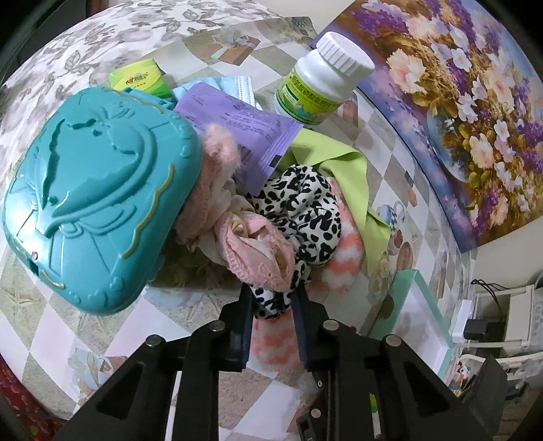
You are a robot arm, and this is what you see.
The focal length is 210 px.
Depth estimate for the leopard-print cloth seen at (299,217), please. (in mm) 118
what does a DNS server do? It translates domain names into IP addresses.
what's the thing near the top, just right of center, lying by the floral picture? a bottle with a white cap
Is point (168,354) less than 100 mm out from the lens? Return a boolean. true
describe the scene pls A black gripper is holding patterned cloth over a checkered surface, with a teal embossed case, small colorful packets, a white-capped bottle and a floral picture around it.
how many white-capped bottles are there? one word One
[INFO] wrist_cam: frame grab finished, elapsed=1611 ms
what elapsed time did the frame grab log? The frame grab took 1611 ms.
